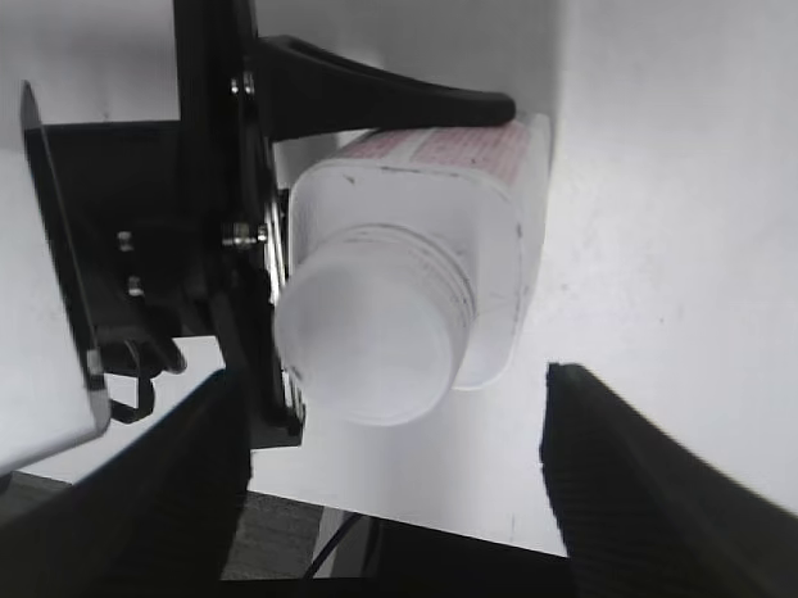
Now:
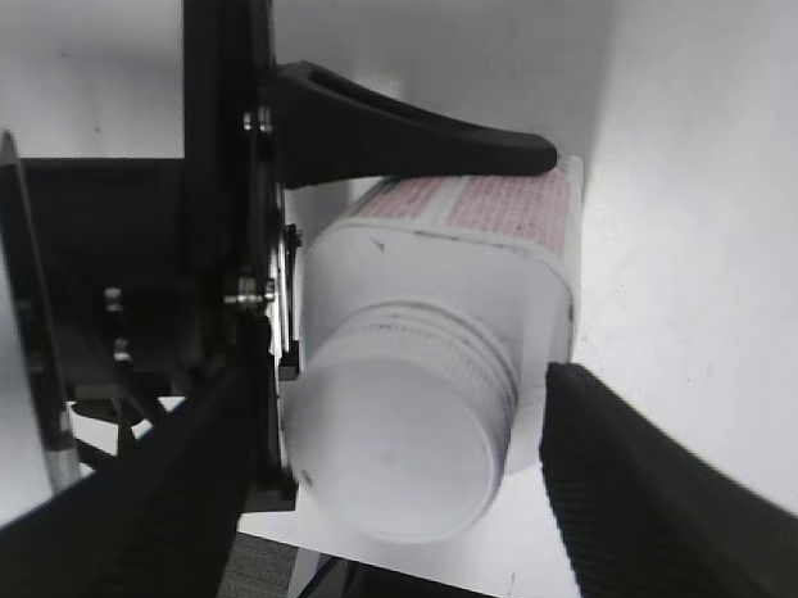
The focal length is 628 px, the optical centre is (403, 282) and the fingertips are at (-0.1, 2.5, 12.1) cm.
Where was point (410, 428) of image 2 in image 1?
[380, 320]
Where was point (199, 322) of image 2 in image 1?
[201, 262]
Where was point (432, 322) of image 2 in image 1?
[396, 237]
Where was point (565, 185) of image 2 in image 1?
[525, 134]
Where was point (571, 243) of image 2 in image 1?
[524, 177]
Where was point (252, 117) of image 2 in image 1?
[238, 81]
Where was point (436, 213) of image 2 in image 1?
[401, 153]
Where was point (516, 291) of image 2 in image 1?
[470, 213]
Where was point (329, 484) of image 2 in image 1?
[319, 373]
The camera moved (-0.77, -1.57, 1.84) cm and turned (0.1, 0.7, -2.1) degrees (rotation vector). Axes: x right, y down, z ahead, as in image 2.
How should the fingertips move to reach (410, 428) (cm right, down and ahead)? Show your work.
Same point in image 1: (380, 320)
Lens distortion: small
Corrected for the turn = (380, 320) rotated by (-0.1, -0.7, 2.1) degrees = (371, 320)
Parallax in y = 320 - 428 = -108 px
Pixels from centre = 320 - 282 = 38 px
Depth = (focal length × move down - pixels from centre × move ahead) / parallax = (628 × (-1.57) - 38 × 1.84) / (-108) = (-985.96 - 69.92) / (-108) = -1055.88 / (-108) = 9.8 cm
Right of the camera = (x - centre x) × depth / focal length = (410 - 403) × 9.8 / 628 = 0.1 cm
Down from the camera = (y - centre y) × depth / focal length = (428 - 282) × 9.8 / 628 = 2.3 cm
From the fingertips = (right, down, depth) - fingertips = (0.1, 2.3, 9.8) - (-0.1, 2.5, 12.1) = (0.2, -0.2, -2.3) cm
Between the fingers? maybe
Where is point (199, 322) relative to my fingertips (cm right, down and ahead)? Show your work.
Same point in image 1: (201, 262)
Lens distortion: small
Corrected for the turn = (201, 262) rotated by (-0.1, -0.7, 2.1) degrees = (193, 255)
Parallax in y = 255 - 322 = -67 px
Pixels from centre = 255 - 282 = -27 px
Depth = (focal length × move down - pixels from centre × move ahead) / parallax = (628 × (-1.57) - (-27) × 1.84) / (-67) = (-985.96 - (-49.68)) / (-67) = -936.28 / (-67) = 14.0 cm
Right of the camera = (x - centre x) × depth / focal length = (199 - 403) × 14.0 / 628 = -4.5 cm
Down from the camera = (y - centre y) × depth / focal length = (322 - 282) × 14.0 / 628 = 0.9 cm
From the fingertips = (right, down, depth) - fingertips = (-4.5, 0.9, 14.0) - (-0.1, 2.5, 12.1) = (-4.4, -1.6, 1.9) cm
Between the fingers? no
